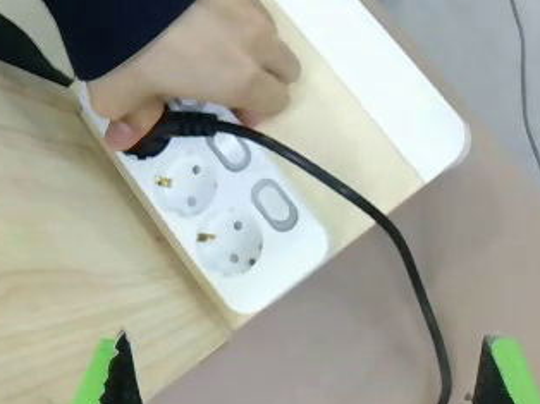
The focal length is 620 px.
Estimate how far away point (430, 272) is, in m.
0.410
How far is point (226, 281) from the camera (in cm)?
34.1
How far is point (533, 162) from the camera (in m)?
1.237
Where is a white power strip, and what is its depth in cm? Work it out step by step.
Position in the image: (234, 215)
Endpoints: (178, 241), (277, 167)
Apparent size = sqrt((277 - 178)**2 + (241 - 167)**2) = 124 px
Actual size ~ 7.1 cm
Depth = focal length * actual size / apparent size = 620 * 7.1 / 124 = 35.5 cm
